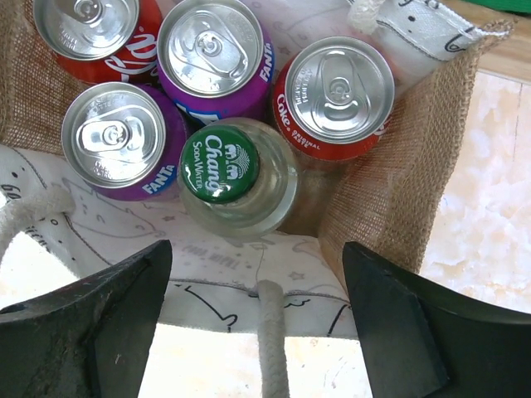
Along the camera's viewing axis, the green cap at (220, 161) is 10.7 cm out.
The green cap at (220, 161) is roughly 2.7 cm across.
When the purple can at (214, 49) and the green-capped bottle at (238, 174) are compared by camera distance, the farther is the purple can.
